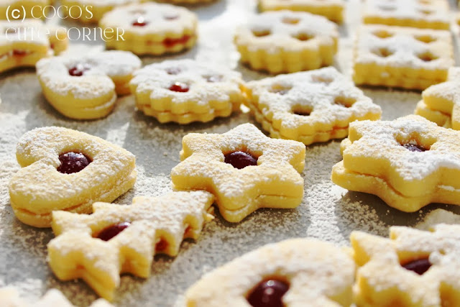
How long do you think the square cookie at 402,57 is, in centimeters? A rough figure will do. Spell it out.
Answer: five centimetres
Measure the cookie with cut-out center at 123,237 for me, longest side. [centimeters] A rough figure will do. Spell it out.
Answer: six centimetres
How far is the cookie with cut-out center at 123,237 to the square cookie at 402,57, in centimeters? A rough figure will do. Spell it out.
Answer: seventeen centimetres
